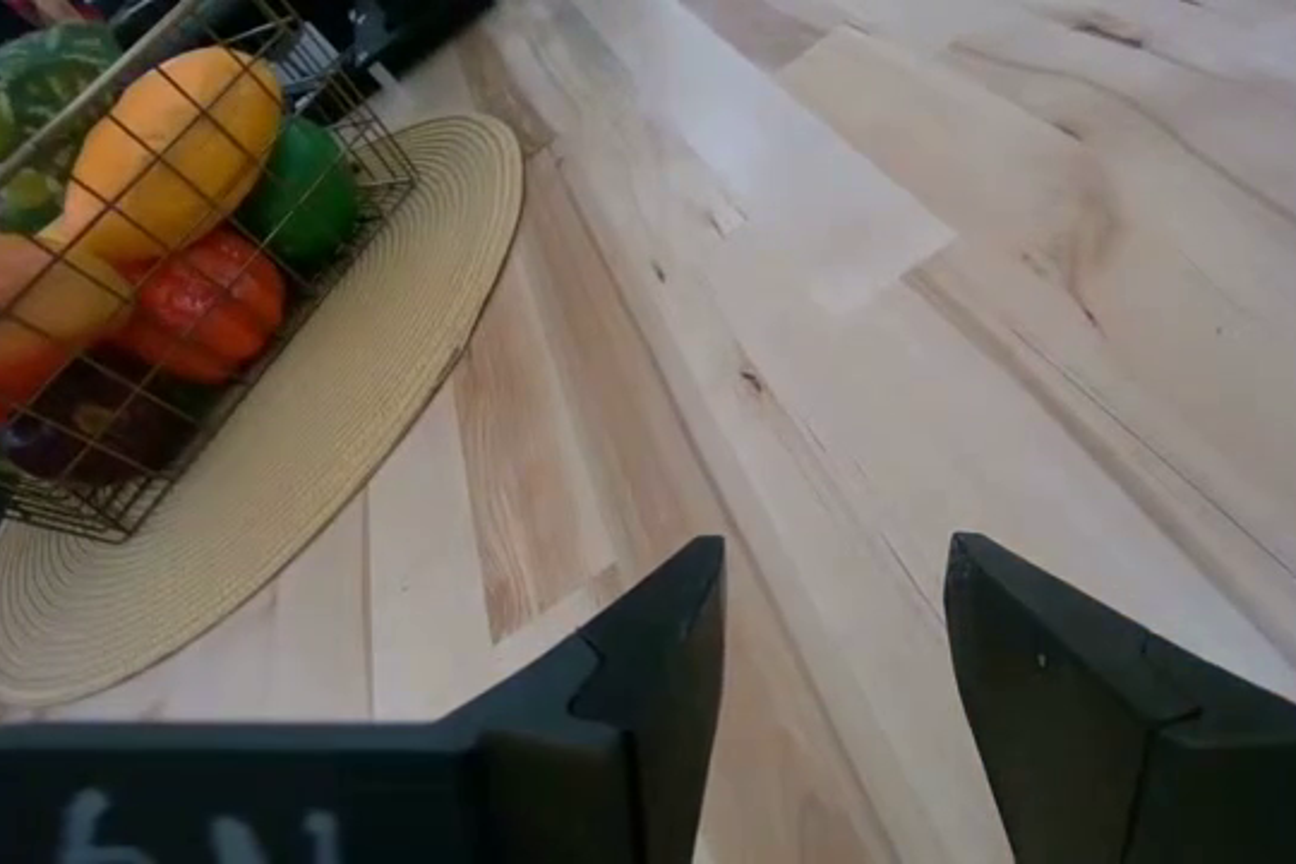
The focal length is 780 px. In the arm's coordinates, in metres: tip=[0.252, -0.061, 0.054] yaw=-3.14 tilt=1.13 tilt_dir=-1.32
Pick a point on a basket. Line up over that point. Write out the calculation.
Basket: pixel (157, 291)
Going straight down, the gripper lands at: (965, 720)
Offset right in the picture ≈ -0.316 m
Offset up in the picture ≈ 0.224 m
Picture right, in the arm's axes = (cos(yaw), sin(yaw)) = (cos(-3.14), sin(-3.14)) = (-1.000, -0.002)
Picture up, in the arm's axes = (-sin(yaw), cos(yaw)) = (0.002, -1.000)
Move = offset right × picture right + offset up × picture up = -0.316 × (-1.000, -0.002) + 0.224 × (0.002, -1.000) = (0.316, -0.223) m
New position = tip + move = (0.252, -0.061) + (0.316, -0.223) = (0.568, -0.284) m
Distance to move = √(0.316² + (-0.223)²) = 0.387 m
Lined up already (within 0.02 m)? 0.387 ≥ 0.02, so no
